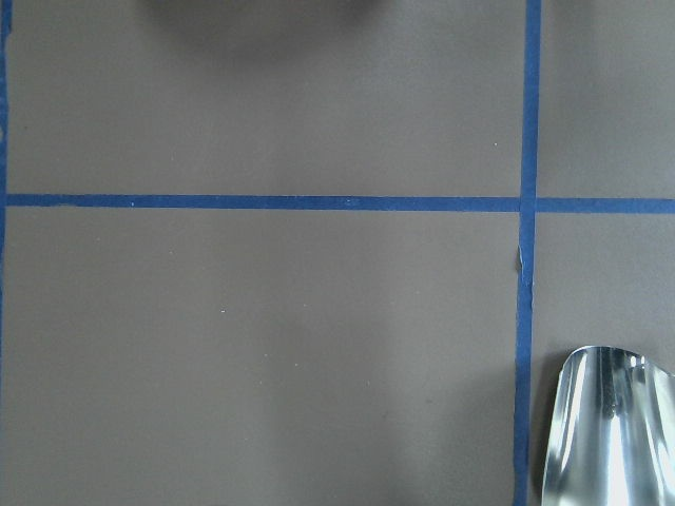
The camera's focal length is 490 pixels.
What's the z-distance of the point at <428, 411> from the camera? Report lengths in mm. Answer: around 344 mm
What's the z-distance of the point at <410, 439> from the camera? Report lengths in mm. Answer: around 345 mm
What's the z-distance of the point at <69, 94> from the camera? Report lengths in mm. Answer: around 377 mm
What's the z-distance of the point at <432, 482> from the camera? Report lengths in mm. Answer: around 344 mm
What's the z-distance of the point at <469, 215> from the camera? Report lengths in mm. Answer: around 339 mm
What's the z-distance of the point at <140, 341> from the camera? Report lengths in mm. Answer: around 370 mm
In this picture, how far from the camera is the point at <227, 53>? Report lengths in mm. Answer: around 361 mm
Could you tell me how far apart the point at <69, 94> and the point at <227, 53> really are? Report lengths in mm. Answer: around 130 mm
